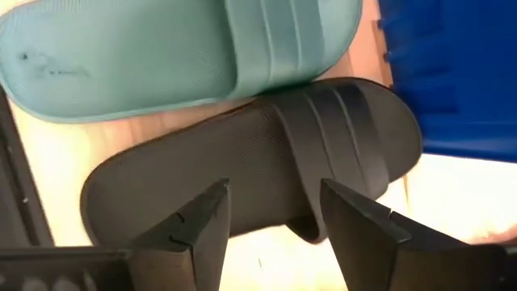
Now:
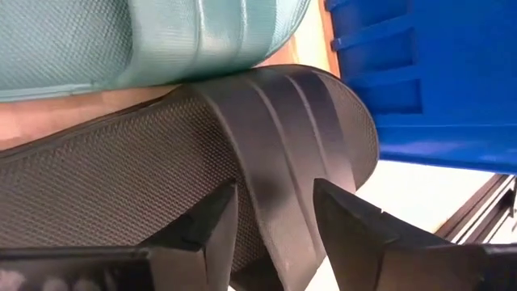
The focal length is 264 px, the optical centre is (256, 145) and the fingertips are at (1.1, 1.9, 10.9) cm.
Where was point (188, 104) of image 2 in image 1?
[263, 111]
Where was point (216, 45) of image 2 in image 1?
[281, 70]
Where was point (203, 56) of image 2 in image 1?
[274, 78]
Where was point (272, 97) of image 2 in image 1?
[319, 107]
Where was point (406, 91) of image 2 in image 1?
[445, 94]
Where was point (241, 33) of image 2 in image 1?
[298, 60]
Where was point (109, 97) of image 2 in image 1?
[221, 104]
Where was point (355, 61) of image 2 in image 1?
[404, 70]
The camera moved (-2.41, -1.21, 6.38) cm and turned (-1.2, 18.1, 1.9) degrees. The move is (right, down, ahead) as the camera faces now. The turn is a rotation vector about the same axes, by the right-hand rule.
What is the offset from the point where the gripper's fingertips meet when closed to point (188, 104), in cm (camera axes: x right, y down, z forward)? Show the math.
Match in image 1: (263, 111)
Lens distortion: small, but there's too little parallax to triangulate reliably
Estimated depth ≈ 12.5 cm
Right of the camera = (x - centre x) · depth / focal length = (188 - 256) · 12.5 / 264 = -3.2 cm
Down from the camera = (y - centre y) · depth / focal length = (104 - 145) · 12.5 / 264 = -1.9 cm
From the fingertips = (right, down, depth) - fingertips = (-3.2, -1.9, 12.5) - (1.1, 1.9, 10.9) = (-4.3, -3.8, 1.6) cm
Is that point where the fingertips would close? no
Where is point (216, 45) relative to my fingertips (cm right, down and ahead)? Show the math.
Match in image 1: (281, 70)
Lens distortion: small
Corrected for the turn = (281, 70) rotated by (1.2, -18.1, -1.9) degrees = (194, 63)
Disparity in x = 194 - 216 = -22 px
Pixels from centre = 194 - 256 = -62 px
Depth = (focal length · move right - pixels from centre · move ahead) / disparity = (264 · (-2.41) - (-62) · 6.38) / (-22) = (-636.24 - (-395.56)) / (-22) = -240.68 / (-22) = 10.9 cm
Right of the camera = (x - centre x) · depth / focal length = (216 - 256) · 10.9 / 264 = -1.7 cm
Down from the camera = (y - centre y) · depth / focal length = (45 - 145) · 10.9 / 264 = -4.1 cm
From the fingertips = (right, down, depth) - fingertips = (-1.7, -4.1, 10.9) - (1.1, 1.9, 10.9) = (-2.8, -6.0, 0.0) cm
Is that point where the fingertips would close? no
